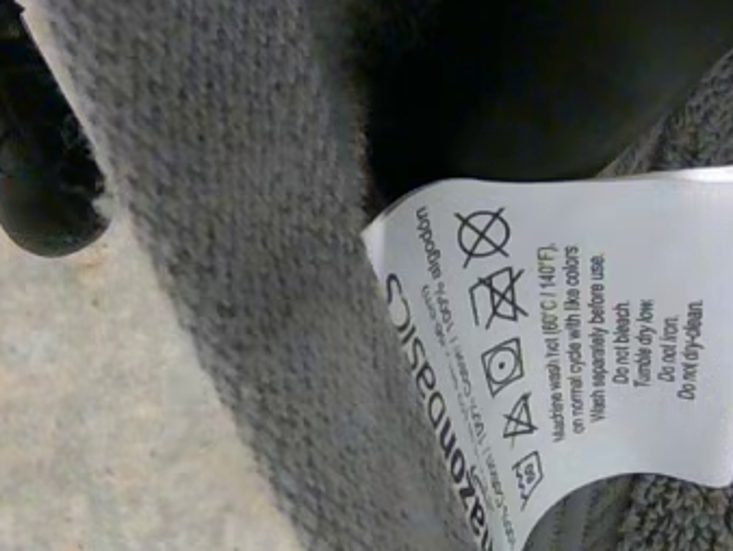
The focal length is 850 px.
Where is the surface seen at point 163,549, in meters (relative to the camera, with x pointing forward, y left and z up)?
(0.617, 0.148, -0.199)

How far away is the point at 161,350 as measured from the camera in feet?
2.07

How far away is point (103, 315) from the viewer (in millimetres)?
617

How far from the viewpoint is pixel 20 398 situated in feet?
1.93

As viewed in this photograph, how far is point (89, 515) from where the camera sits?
1.966 feet

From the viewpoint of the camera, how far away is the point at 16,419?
587mm

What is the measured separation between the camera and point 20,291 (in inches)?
23.49

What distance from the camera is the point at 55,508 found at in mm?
591

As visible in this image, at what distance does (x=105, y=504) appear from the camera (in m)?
0.60

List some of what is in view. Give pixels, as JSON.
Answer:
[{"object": "towel", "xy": [198, 35]}, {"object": "label", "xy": [575, 348]}]
